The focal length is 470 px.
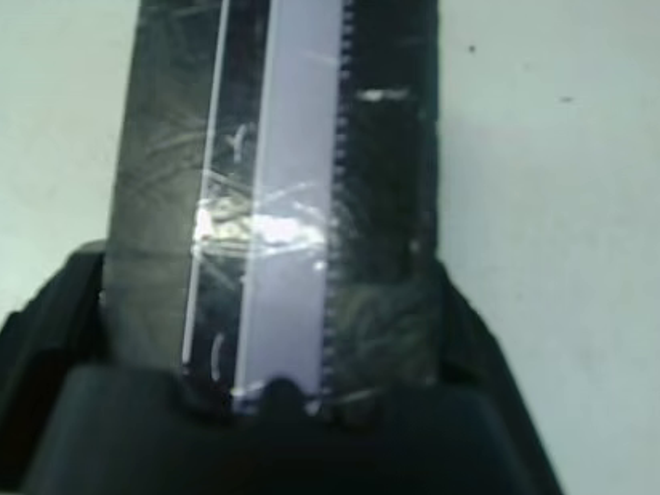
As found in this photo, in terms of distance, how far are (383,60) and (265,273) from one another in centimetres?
4.3

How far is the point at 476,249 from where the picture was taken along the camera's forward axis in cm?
12.5

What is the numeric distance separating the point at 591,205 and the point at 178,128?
112 millimetres

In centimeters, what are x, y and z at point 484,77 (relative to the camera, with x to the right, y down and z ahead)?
(4.2, -4.7, 14.5)

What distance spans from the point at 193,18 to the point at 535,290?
0.327ft

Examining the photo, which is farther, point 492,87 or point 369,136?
point 492,87

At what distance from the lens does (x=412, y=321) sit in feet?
0.252

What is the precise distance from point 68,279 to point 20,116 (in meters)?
0.050

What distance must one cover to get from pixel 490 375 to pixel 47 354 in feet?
0.231

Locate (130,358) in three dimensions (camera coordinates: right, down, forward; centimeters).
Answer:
(-3.2, 1.8, 7.2)

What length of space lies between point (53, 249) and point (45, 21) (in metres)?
0.061

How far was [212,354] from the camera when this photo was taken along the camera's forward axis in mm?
71

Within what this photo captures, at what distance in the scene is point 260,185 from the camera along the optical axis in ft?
0.261

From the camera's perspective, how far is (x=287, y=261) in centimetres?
7.7

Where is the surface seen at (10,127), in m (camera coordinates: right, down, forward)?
(-0.073, -0.028, 0.102)

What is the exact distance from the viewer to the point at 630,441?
119mm

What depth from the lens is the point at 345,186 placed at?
3.21 inches

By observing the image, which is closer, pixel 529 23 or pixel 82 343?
pixel 82 343

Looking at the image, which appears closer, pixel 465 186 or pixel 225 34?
pixel 225 34

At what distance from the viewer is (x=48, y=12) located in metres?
0.115

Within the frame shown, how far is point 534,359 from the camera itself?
4.69 inches
